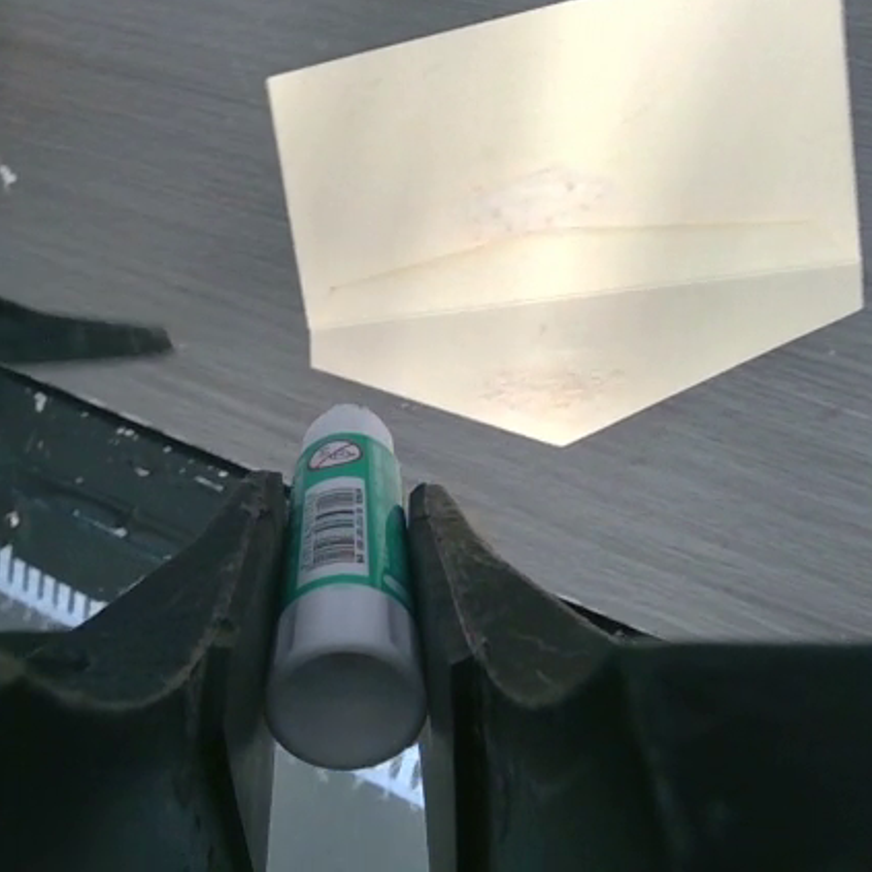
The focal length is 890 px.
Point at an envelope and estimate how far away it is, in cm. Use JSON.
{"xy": [567, 170], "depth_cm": 34.3}
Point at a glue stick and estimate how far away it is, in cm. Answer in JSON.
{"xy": [343, 677], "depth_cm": 10.2}
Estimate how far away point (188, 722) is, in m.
0.066
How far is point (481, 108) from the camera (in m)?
0.351
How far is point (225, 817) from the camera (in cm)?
8.3
